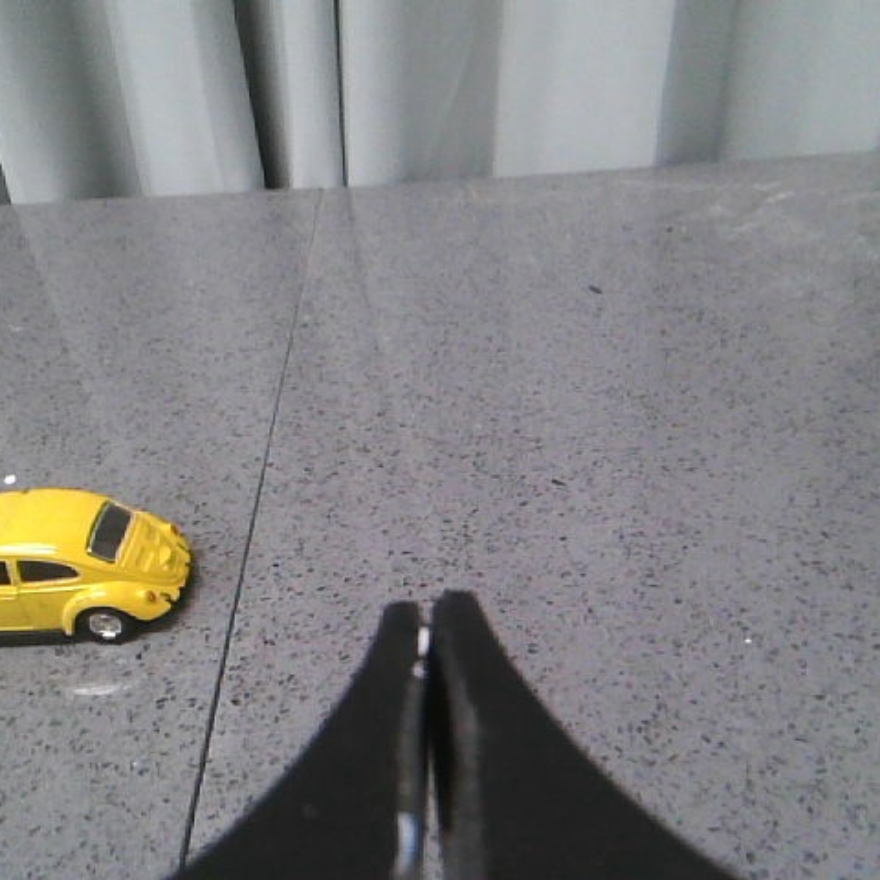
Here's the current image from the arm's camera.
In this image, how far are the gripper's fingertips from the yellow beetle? The Euclidean distance from the gripper fingertips to the yellow beetle is 21.8 cm.
